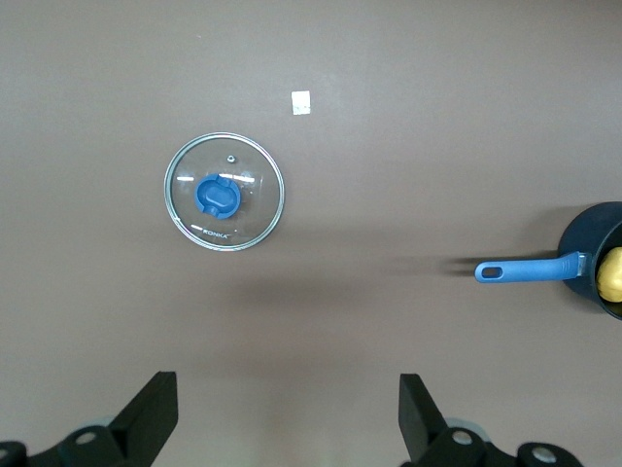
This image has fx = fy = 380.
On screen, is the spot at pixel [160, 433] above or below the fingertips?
below
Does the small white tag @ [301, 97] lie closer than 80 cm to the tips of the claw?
yep
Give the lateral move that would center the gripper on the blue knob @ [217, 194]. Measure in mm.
left: 119 mm
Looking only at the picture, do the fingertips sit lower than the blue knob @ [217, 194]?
yep
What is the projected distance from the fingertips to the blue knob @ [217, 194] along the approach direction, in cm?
34.6 cm
